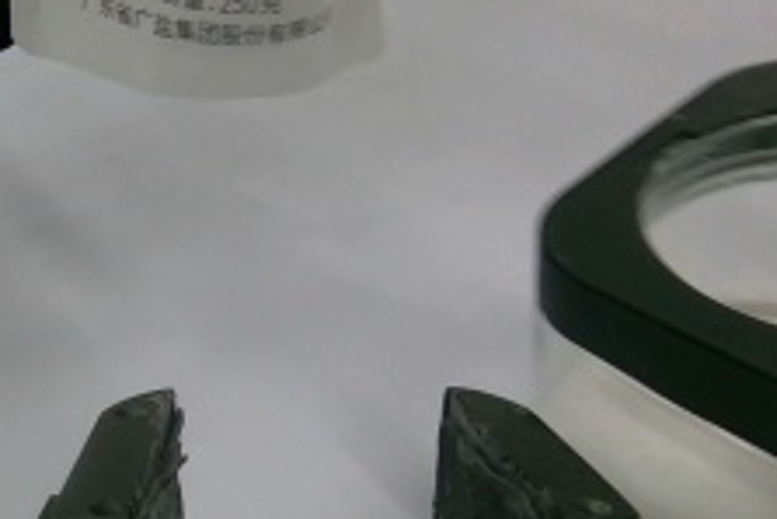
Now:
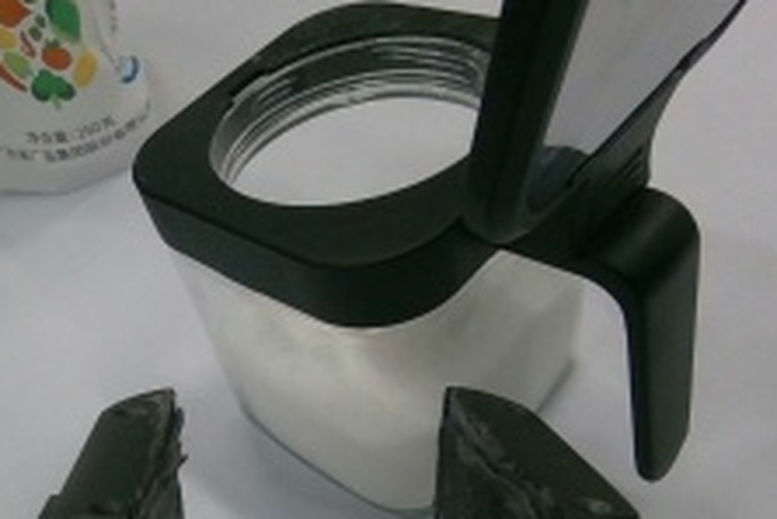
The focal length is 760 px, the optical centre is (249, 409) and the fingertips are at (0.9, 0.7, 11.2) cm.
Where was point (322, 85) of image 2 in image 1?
[751, 156]
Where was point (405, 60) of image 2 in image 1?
out of view
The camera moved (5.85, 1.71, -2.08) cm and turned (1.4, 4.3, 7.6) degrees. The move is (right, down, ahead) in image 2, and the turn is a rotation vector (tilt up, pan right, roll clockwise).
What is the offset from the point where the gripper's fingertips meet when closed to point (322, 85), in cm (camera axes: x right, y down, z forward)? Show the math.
Same point in image 1: (751, 156)
Lens distortion: small
Without the rotation = (751, 156) rotated by (-1.4, -4.3, -7.6) degrees = (635, 130)
Shift in x = 635 − 322 = 313 px
Pixels from centre = 635 − 249 = 386 px
Depth = (focal length × move right − pixels from centre × move ahead) / shift = (760 × 5.85 − 386 × (-2.08)) / 313 = (4446 − (-802.88)) / 313 = 5248.88 / 313 = 16.8 cm
Right of the camera = (x − centre x) × depth / focal length = (322 − 249) × 16.8 / 760 = 1.6 cm
Down from the camera = (y − centre y) × depth / focal length = (85 − 409) × 16.8 / 760 = -7.2 cm
Offset = (right, down, depth) − fingertips = (1.6, -7.2, 16.8) − (0.9, 0.7, 11.2) = (0.7, -7.9, 5.6) cm
Between the fingers? no
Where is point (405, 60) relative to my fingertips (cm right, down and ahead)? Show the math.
Same point in image 1: out of view, so can't triangulate
Depth ≈ 15.8 cm
Right of the camera = (x − centre x) × depth / focal length = (405 − 249) × 15.8 / 760 = 3.2 cm
Down from the camera = (y − centre y) × depth / focal length = (60 − 409) × 15.8 / 760 = -7.3 cm
Offset = (right, down, depth) − fingertips = (3.2, -7.3, 15.8) − (0.9, 0.7, 11.2) = (2.3, -8.0, 4.6) cm
Between the fingers? no
